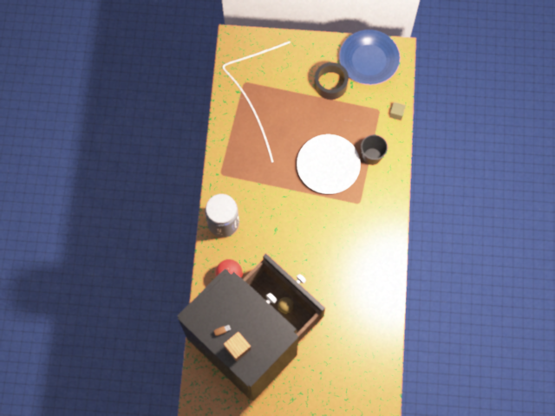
Question: how far away is the cube near (237, 347) from the plate near (369, 56)
a: 0.55 m b: 1.03 m c: 1.93 m
Answer: b: 1.03 m

Question: What depth does the camera see the cube near (237, 347) at?
a: 2.51 m b: 1.55 m
Answer: a: 2.51 m

Question: What's the range from the camera to the plate near (369, 56)?
a: 5.23 m b: 1.82 m c: 3.08 m d: 1.07 m
Answer: c: 3.08 m

Question: What is the true 3D distance from the ball near (285, 305) to the spot at pixel (211, 271)?
a: 0.11 m b: 0.24 m
Answer: b: 0.24 m

